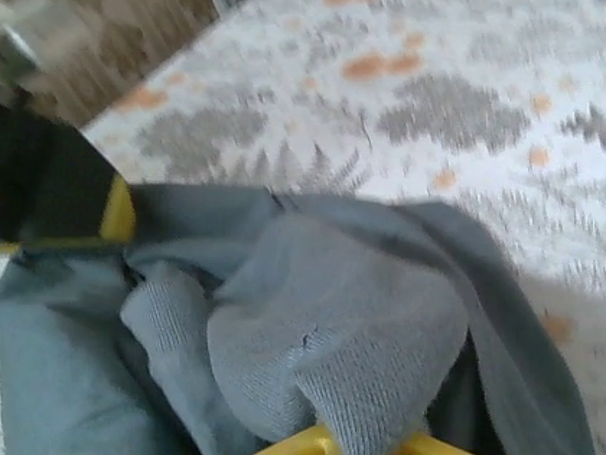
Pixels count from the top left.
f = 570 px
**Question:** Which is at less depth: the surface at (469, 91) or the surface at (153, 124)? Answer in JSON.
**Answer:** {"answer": "surface at (469, 91)"}

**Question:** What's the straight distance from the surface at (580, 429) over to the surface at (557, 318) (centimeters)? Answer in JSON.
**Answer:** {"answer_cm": 6.9}

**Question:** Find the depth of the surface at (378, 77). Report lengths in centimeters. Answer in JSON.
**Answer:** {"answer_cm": 49.7}

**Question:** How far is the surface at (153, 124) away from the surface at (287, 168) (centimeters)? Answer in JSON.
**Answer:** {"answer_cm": 20.2}

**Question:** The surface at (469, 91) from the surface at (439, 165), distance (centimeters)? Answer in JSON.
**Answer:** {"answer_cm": 8.7}

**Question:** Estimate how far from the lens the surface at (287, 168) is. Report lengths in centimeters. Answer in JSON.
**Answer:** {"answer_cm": 45.0}

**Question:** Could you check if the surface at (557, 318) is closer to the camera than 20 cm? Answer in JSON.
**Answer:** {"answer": false}

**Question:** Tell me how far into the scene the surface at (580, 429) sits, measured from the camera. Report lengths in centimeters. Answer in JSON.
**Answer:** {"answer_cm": 21.9}

